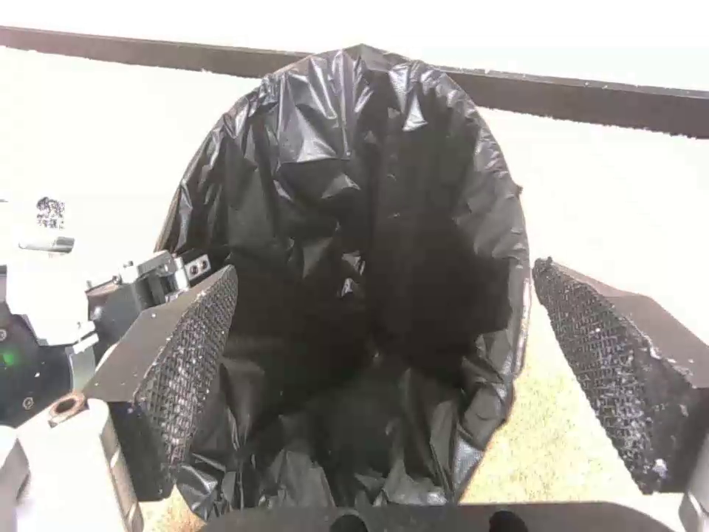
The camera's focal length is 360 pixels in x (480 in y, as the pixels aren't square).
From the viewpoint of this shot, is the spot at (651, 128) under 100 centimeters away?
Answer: Yes
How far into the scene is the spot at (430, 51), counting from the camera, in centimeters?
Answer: About 55.5 centimeters
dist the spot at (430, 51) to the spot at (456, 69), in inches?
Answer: About 1.8 inches
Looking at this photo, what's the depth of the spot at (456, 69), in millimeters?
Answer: About 554 millimeters
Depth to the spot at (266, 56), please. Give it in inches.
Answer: About 26.1 inches
